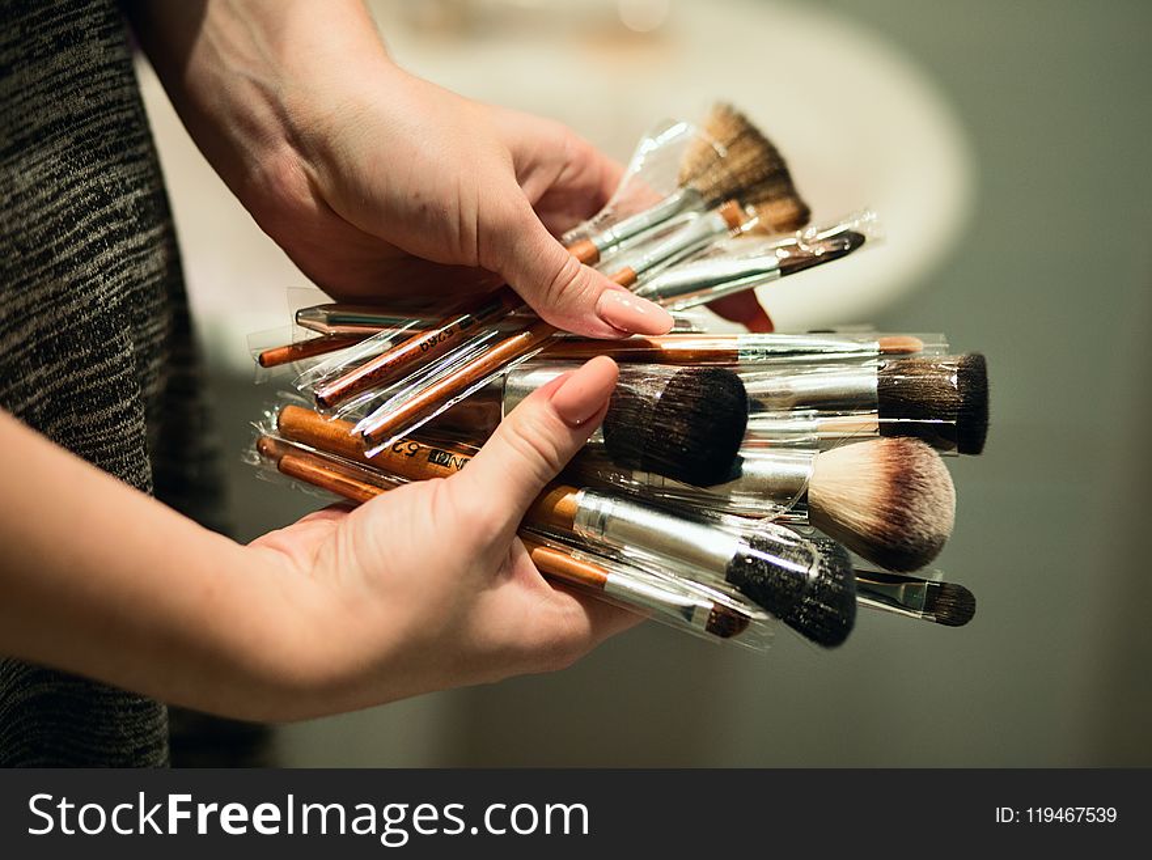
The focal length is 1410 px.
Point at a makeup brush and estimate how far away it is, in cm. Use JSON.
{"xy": [642, 347], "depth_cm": 38.7}
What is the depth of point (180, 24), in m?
0.422
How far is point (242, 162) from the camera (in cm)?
42.9
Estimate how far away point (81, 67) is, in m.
0.366
